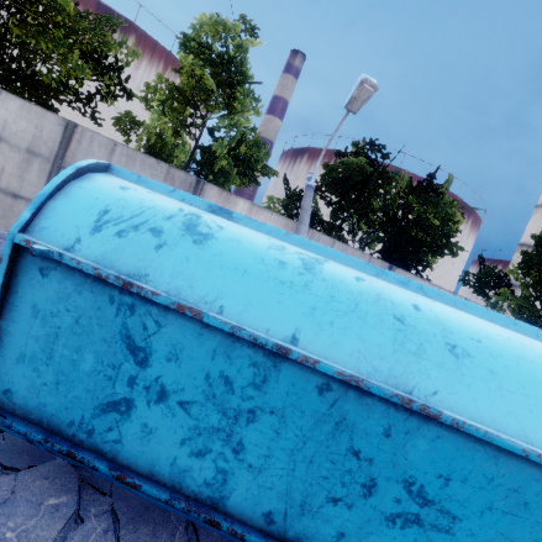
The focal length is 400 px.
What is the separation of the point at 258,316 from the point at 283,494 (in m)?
1.25

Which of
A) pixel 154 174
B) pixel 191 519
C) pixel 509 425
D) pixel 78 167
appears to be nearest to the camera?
pixel 509 425

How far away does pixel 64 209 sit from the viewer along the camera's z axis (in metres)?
3.02

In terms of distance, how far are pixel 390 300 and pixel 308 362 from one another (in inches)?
36.7

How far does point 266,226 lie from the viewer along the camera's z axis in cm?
370

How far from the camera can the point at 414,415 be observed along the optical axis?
2.52m

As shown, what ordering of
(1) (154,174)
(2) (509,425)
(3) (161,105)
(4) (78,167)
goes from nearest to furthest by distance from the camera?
(2) (509,425) < (4) (78,167) < (1) (154,174) < (3) (161,105)

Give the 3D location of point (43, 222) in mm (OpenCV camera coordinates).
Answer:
(-1677, -349, 2934)

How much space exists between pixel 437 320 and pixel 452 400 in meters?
0.66

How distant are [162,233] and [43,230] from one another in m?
0.84

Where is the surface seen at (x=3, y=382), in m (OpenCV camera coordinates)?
(-2.03, 0.85, 2.96)

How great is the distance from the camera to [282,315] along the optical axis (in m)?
2.73

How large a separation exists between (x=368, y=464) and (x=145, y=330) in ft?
5.84

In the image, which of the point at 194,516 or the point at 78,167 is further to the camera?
the point at 78,167

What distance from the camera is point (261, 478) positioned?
8.85 ft

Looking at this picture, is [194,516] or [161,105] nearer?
[194,516]

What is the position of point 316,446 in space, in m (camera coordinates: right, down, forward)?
(0.31, 1.19, 2.63)

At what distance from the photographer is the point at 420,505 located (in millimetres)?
2543

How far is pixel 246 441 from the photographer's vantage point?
2.70 metres

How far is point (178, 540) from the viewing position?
3.22 metres

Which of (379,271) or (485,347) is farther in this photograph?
(379,271)

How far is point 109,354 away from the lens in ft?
9.25

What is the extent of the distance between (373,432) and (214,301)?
4.53ft
